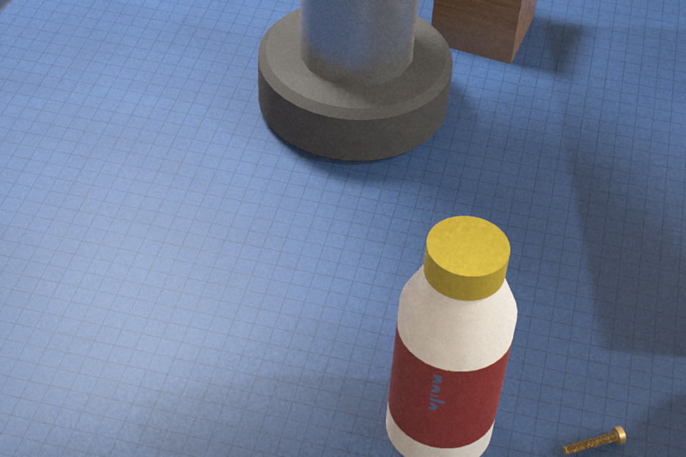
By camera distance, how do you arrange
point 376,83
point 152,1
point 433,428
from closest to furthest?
point 433,428 < point 376,83 < point 152,1

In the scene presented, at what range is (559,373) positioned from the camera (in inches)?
21.31

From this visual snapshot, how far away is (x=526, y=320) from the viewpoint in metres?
0.562

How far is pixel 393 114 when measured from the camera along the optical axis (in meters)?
0.611

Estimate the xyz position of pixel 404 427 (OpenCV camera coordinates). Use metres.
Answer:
(0.024, 0.080, 0.495)

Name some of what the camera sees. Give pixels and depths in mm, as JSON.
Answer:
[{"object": "bottle", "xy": [451, 343], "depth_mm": 449}]

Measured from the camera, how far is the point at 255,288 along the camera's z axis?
22.40 inches

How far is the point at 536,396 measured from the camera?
0.532 m

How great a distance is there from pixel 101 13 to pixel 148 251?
0.193m

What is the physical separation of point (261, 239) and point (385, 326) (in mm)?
78

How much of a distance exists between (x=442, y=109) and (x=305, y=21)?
86mm

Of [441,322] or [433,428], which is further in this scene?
[433,428]

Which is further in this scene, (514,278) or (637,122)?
(637,122)

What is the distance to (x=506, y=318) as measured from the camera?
0.454 m

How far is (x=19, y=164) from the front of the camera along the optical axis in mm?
620

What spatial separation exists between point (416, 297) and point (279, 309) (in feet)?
0.397

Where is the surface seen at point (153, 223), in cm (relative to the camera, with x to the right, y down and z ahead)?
(-9.1, -0.3, 59.5)

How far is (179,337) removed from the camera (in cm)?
54.7
